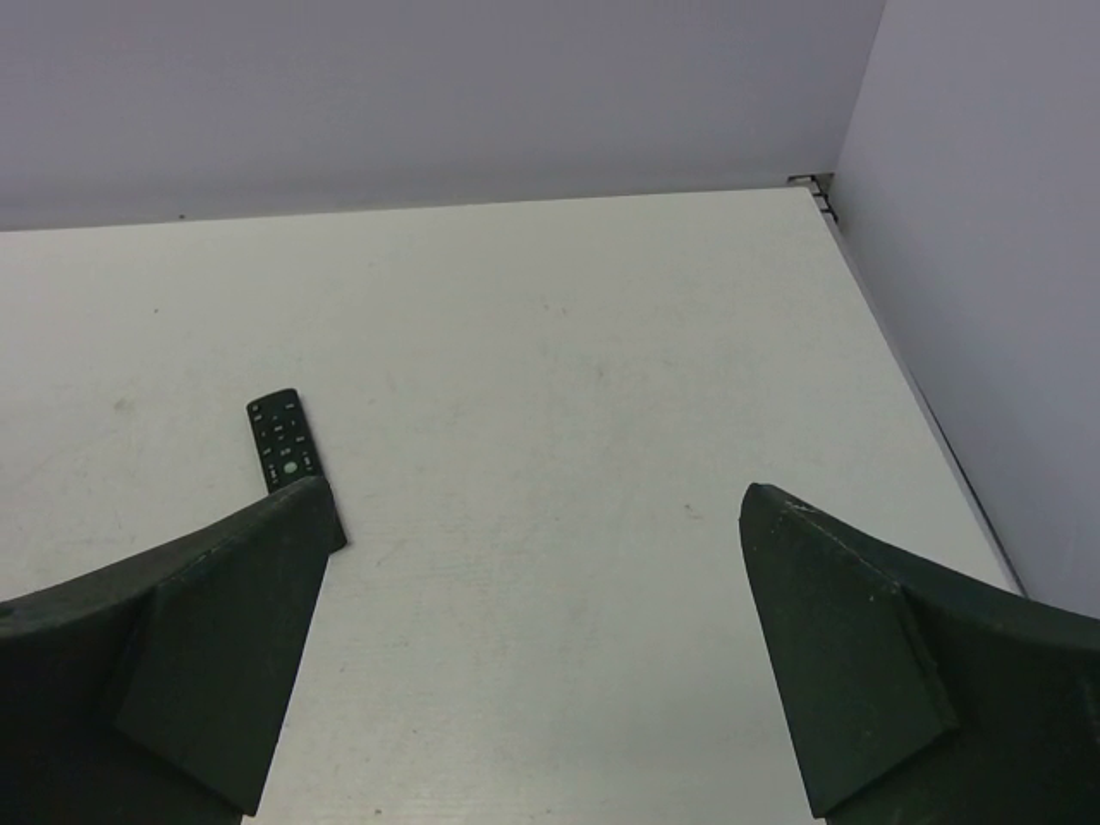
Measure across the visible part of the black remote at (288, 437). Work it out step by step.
True span ≈ 3.9 cm
Endpoints: (257, 447), (309, 431)
Apparent span = √((309 - 257)² + (447 - 431)²) = 54 px
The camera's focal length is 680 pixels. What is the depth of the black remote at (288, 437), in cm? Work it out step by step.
Distance from the camera = focal length × true span / apparent span = 680 × 3.9 / 54 = 49.1 cm
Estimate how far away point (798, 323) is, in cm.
55.9
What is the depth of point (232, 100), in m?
0.648
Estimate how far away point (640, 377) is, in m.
0.528
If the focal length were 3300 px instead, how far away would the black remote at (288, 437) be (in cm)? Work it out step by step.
Distance from the camera = focal length × true span / apparent span = 3300 × 3.9 / 54 = 238.3 cm
